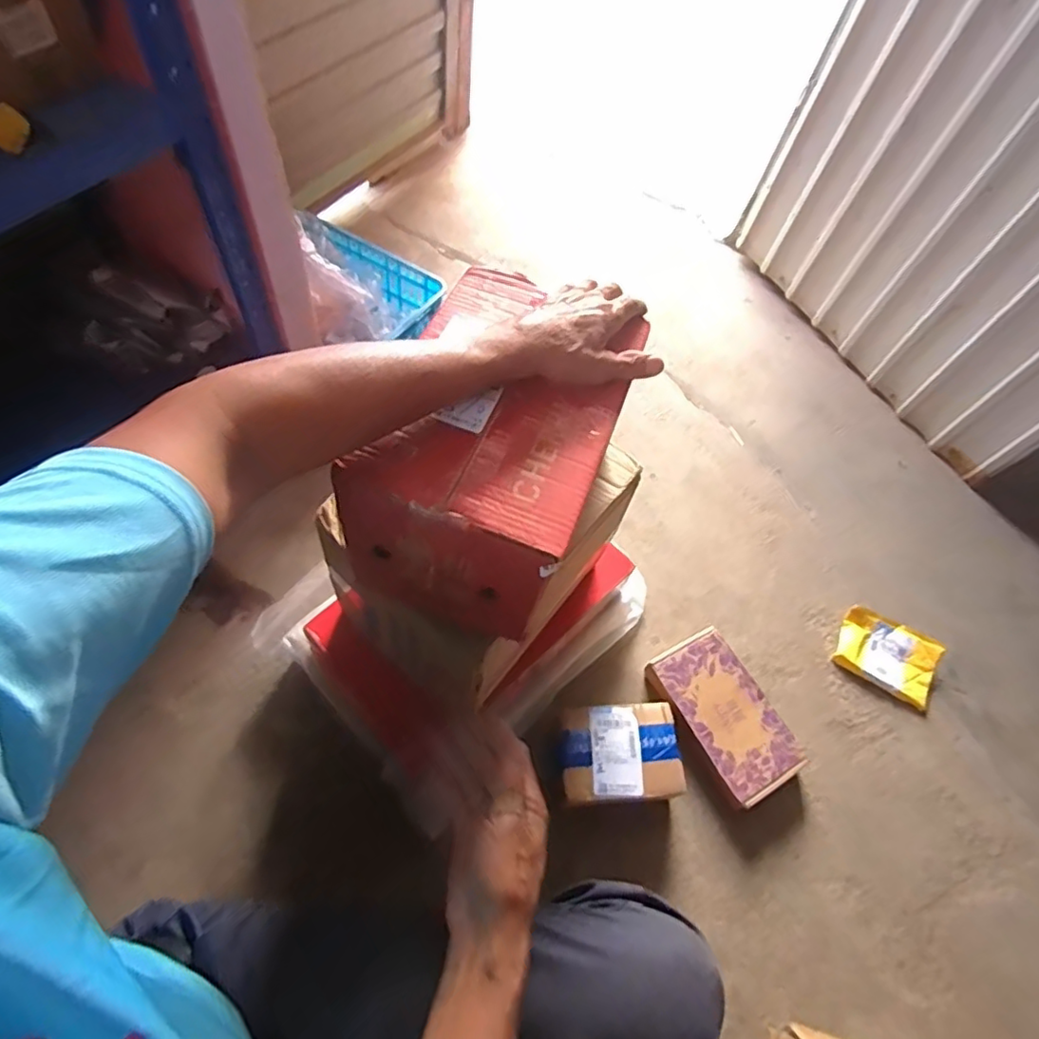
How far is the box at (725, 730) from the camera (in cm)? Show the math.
Edge pixels: (674, 645), (780, 788)
Actual span ≈ 30.4 cm
Span in the image = √((780 - 674)² + (788 - 645)²) = 178 px
Focal length ≈ 590 px
Depth = focal length × actual span / span in the image = 590 × 30.4 / 178 = 100.8 cm
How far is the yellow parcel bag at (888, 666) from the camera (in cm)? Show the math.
Edge pixels: (838, 633), (934, 680)
Actual span ≈ 20.2 cm
Span in the image = √((934 - 838)² + (680 - 633)²) = 107 px
Depth = focal length × actual span / span in the image = 590 × 20.2 / 107 = 111.4 cm
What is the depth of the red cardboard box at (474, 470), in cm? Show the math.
Edge pixels: (535, 285), (366, 587)
Actual span ≈ 32.1 cm
Span in the image = √((535 - 366)² + (587 - 285)²) = 346 px
Depth = focal length × actual span / span in the image = 590 × 32.1 / 346 = 54.7 cm
